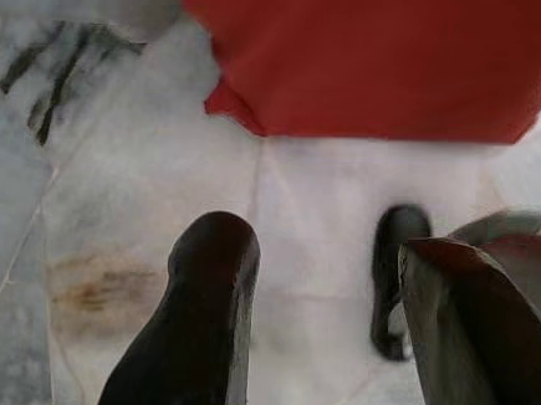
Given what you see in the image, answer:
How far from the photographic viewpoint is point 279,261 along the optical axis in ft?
2.021

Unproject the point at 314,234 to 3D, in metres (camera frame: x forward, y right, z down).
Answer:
(0.609, 0.052, 0.039)

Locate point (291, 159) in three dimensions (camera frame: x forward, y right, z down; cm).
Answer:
(60.6, 2.5, -5.1)

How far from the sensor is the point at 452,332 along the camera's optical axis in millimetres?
73

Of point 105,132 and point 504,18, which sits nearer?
point 504,18

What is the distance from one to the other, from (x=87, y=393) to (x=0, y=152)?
328 mm

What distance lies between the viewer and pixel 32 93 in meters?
0.636

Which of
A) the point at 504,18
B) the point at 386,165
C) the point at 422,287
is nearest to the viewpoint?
the point at 422,287

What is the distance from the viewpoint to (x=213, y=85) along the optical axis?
60.6cm

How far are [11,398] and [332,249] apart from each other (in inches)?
18.46

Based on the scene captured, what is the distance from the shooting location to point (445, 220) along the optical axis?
1.943 feet

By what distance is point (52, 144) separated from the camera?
63.9 centimetres

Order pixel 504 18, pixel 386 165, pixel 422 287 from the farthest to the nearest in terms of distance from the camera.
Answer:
1. pixel 386 165
2. pixel 504 18
3. pixel 422 287

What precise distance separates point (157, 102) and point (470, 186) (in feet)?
1.270

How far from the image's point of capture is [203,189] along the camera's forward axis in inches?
24.47

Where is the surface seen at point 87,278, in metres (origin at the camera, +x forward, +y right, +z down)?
(0.647, -0.232, 0.098)

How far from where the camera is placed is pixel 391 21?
316 mm

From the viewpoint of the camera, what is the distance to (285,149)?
1.988ft

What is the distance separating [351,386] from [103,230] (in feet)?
1.200

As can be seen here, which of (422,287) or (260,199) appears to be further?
(260,199)

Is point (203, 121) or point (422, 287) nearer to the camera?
point (422, 287)

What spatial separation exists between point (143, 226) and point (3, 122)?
0.714 feet

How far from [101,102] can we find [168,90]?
8.5 cm
